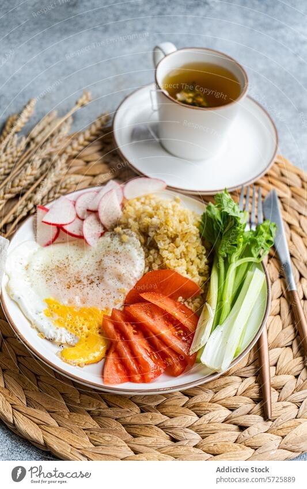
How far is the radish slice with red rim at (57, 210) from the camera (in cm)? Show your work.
Opposite edges: (68, 198), (52, 225)
Actual span ≈ 2.6 cm
Span in pixels = √((68 - 52)² + (225 - 198)²) = 31 px
Focal length ≈ 1020 px
Depth = focal length × actual span / span in pixels = 1020 × 2.6 / 31 = 85.5 cm
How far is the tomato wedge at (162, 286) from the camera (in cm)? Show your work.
Opposite edges: (126, 295), (200, 288)
Actual span ≈ 5.6 cm
Span in pixels = √((200 - 126)² + (295 - 288)²) = 74 px
Depth = focal length × actual span / span in pixels = 1020 × 5.6 / 74 = 77.2 cm
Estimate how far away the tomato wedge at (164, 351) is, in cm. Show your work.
Opposite edges: (145, 329), (173, 376)
Actual span ≈ 4.0 cm
Span in pixels = √((173 - 145)² + (376 - 329)²) = 55 px
Depth = focal length × actual span / span in pixels = 1020 × 4.0 / 55 = 74.2 cm
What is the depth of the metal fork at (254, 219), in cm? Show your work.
Opposite edges: (249, 186), (265, 420)
Actual span ≈ 17.8 cm
Span in pixels = √((265 - 249)² + (420 - 186)²) = 235 px
Depth = focal length × actual span / span in pixels = 1020 × 17.8 / 235 = 77.3 cm
